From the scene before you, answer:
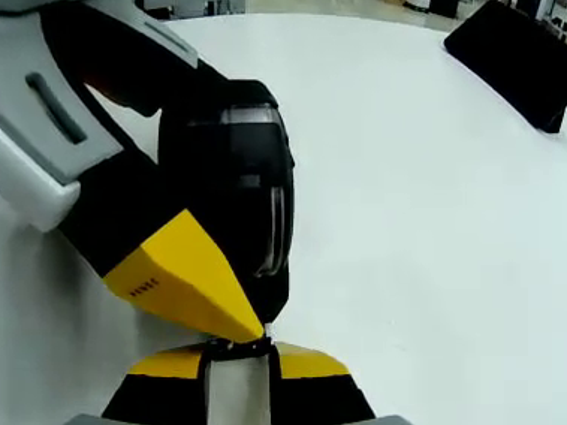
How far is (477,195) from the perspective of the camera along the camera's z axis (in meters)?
0.204

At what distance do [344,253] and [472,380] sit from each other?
99mm

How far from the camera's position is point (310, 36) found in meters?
0.357

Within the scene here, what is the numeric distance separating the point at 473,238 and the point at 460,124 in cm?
13.8

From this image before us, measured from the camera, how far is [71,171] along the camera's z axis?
64 millimetres

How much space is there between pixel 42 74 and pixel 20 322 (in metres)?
0.124

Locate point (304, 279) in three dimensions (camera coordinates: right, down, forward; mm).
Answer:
(11, 32, 151)

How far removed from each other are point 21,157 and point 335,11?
12.152 ft

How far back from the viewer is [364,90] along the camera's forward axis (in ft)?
0.905

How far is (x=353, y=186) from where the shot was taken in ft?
0.634

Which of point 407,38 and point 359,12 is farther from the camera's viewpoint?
point 359,12

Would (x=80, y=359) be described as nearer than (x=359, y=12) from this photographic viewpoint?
Yes

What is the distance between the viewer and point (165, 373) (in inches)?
3.20

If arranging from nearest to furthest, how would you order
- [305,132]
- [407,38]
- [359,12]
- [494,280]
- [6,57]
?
[6,57], [494,280], [305,132], [407,38], [359,12]

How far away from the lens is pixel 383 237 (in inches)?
6.74

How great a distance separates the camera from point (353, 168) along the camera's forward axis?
0.204 m

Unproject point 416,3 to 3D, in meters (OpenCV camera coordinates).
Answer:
(2.174, -3.054, 3.749)

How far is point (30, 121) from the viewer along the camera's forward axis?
5.8 cm

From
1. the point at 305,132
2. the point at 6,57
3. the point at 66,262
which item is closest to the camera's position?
the point at 6,57

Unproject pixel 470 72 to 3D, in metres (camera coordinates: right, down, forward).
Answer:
(0.277, -0.190, 0.366)

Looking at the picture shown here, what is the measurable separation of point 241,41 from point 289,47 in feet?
0.187

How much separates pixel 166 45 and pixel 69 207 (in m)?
0.094

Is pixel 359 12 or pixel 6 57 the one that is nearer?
pixel 6 57
